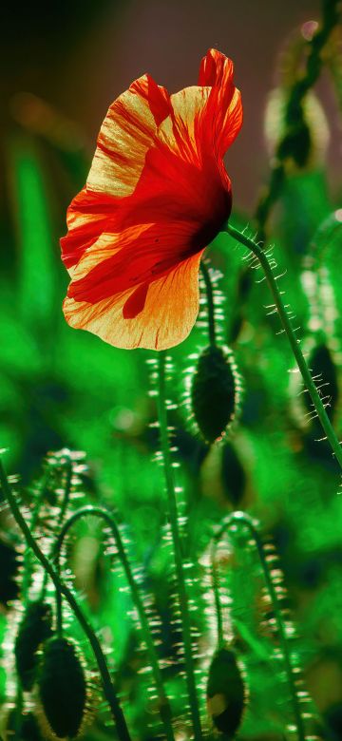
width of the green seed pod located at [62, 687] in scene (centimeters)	1.0
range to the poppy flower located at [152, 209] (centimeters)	29.5
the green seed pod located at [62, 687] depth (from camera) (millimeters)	309
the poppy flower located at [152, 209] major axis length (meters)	0.063
